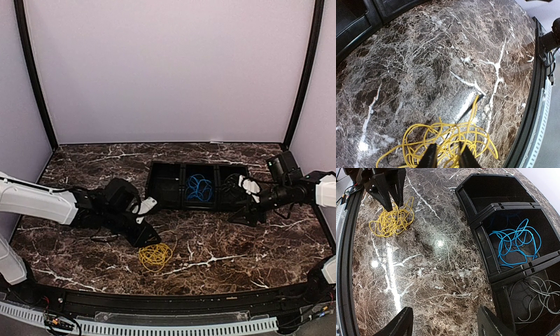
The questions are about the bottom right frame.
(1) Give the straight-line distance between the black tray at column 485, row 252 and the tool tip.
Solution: Something like 5.6 inches.
